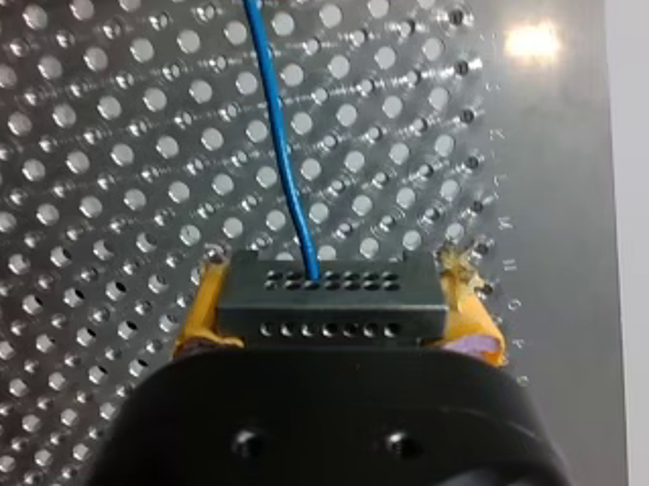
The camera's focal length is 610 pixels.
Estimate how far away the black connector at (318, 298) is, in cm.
11.1
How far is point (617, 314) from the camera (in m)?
0.32
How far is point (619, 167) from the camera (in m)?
0.31
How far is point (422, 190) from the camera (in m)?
0.30
